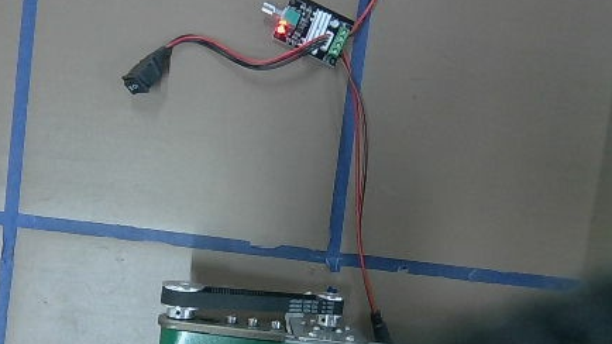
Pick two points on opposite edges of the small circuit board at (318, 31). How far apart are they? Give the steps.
True size: about 5.4 cm
Edges: (275, 11), (344, 44)
Apparent size = sqrt((344 - 275)^2 + (44 - 11)^2) = 76 px
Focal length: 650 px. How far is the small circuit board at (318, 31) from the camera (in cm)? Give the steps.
Depth = focal length * true size / apparent size = 650 * 5.4 / 76 = 46.2 cm
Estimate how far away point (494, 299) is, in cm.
48.7
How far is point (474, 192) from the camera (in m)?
0.482
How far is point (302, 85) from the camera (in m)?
0.475
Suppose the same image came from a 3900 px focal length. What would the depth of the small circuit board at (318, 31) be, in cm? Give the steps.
Depth = focal length * true size / apparent size = 3900 * 5.4 / 76 = 277.1 cm
